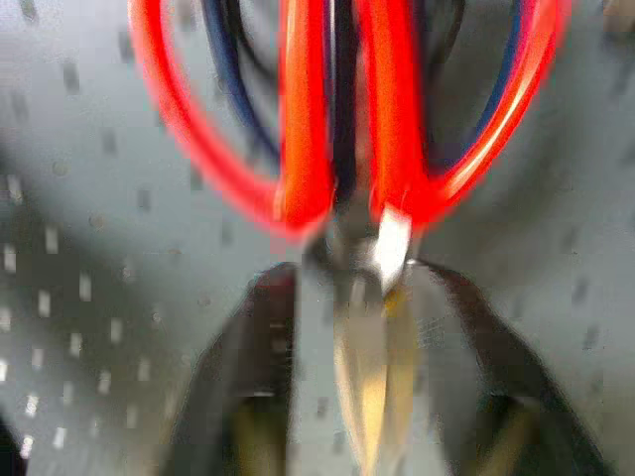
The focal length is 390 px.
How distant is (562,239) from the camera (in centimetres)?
16.9

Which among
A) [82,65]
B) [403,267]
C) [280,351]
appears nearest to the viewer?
[280,351]

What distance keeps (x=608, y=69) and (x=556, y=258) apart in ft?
0.253

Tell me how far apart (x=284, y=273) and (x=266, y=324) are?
0.87 inches

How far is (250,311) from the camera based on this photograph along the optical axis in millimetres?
74

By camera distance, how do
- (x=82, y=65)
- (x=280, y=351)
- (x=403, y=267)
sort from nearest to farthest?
(x=280, y=351) < (x=403, y=267) < (x=82, y=65)

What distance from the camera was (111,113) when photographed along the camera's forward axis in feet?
0.439

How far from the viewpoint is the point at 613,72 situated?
14.2cm

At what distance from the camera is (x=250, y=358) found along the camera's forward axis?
0.214 ft

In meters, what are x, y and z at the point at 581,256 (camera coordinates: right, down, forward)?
(0.116, 0.008, 0.172)

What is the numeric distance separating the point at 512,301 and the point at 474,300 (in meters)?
0.122

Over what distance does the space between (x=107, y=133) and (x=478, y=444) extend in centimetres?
14.2

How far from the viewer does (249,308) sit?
7.5 cm

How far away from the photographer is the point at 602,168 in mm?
156

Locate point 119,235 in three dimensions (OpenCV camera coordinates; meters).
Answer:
(-0.075, -0.001, 0.147)

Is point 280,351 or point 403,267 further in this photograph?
point 403,267

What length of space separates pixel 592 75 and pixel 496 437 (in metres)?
0.141

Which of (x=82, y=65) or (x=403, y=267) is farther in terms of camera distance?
(x=82, y=65)

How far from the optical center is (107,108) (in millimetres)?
133

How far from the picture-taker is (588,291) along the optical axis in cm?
17.9

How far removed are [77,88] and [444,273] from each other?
0.436 ft

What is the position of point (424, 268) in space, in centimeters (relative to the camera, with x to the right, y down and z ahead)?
(2.5, 0.7, 9.3)
